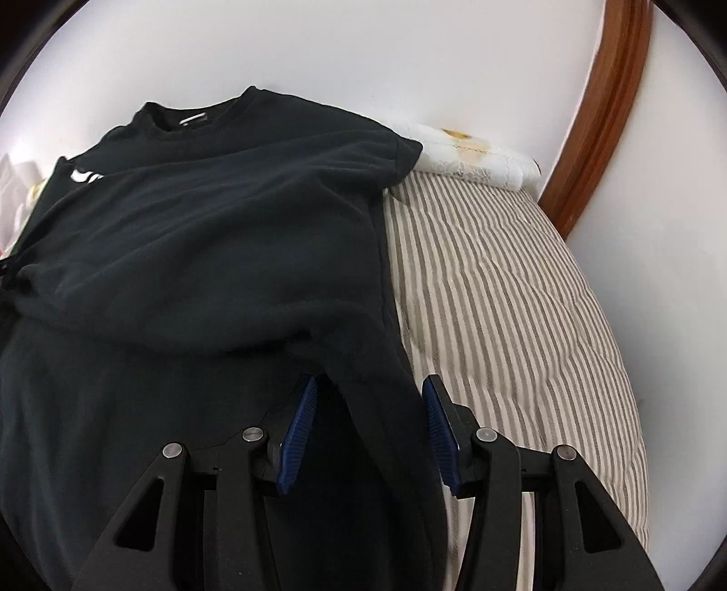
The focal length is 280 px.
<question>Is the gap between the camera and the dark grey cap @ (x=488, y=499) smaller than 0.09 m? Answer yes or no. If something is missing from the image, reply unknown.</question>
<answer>unknown</answer>
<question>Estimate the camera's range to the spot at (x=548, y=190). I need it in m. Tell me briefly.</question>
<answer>Looks like 0.379 m.</answer>
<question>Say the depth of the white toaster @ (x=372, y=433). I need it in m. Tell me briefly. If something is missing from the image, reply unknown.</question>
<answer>unknown</answer>
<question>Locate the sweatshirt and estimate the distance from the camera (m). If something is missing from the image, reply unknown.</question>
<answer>(x=205, y=237), 0.136 m</answer>
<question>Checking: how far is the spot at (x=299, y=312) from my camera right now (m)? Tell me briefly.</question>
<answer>It's 0.122 m away.</answer>
